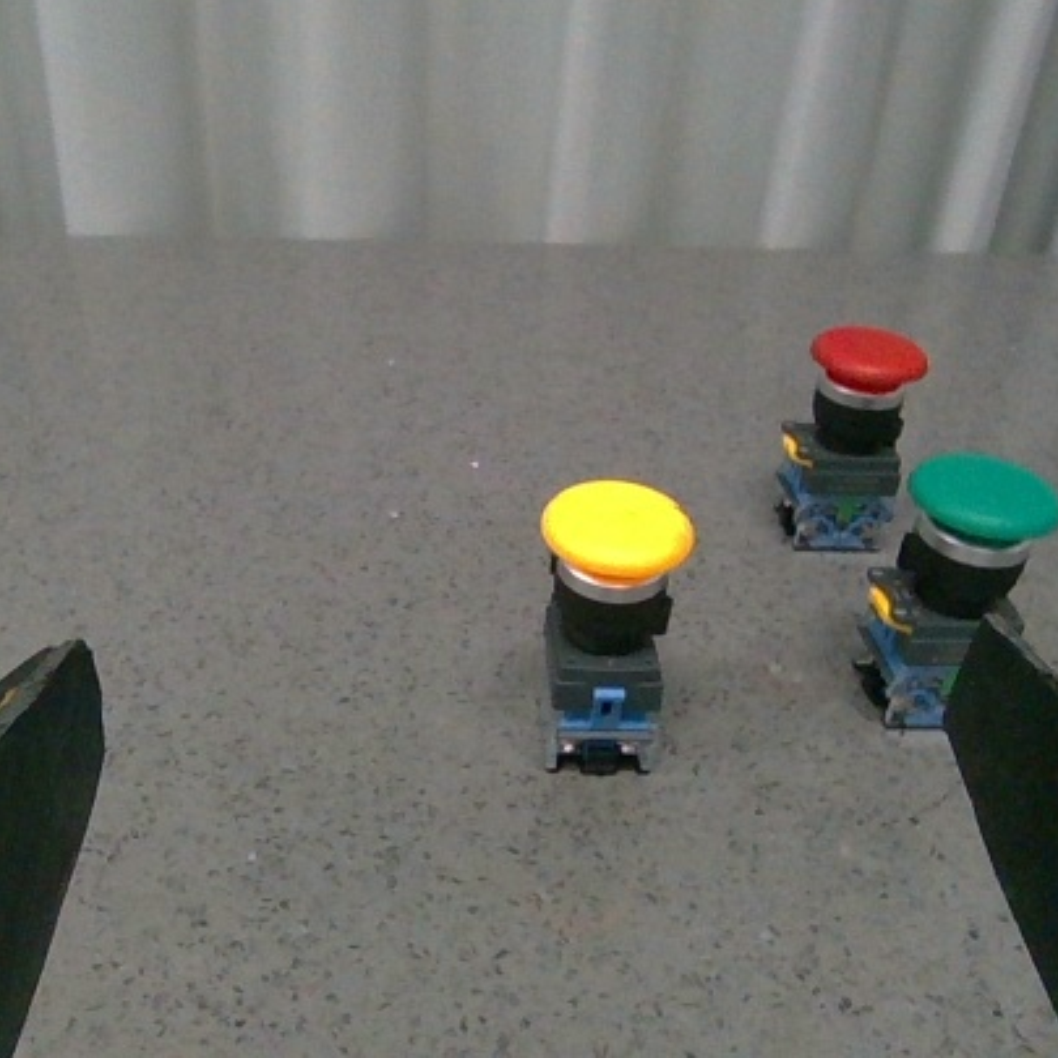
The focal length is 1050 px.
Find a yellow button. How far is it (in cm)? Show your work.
Position in the image: (615, 529)
Edge pixels: (542, 531), (693, 531)
Span in the image = 693 - 542 = 151 px
Actual span: about 3.8 cm
Depth = focal length * actual span / span in the image = 1050 * 3.8 / 151 = 26.4 cm
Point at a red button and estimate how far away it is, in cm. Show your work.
Position in the image: (865, 359)
Edge pixels: (812, 345), (924, 373)
Span in the image = sqrt((924 - 812)^2 + (373 - 345)^2) = 115 px
Actual span: about 3.7 cm
Depth = focal length * actual span / span in the image = 1050 * 3.7 / 115 = 33.8 cm
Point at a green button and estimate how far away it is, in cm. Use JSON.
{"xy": [980, 497], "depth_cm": 28.1}
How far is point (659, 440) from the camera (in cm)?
45.4
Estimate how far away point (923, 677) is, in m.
0.295
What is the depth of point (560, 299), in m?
0.596
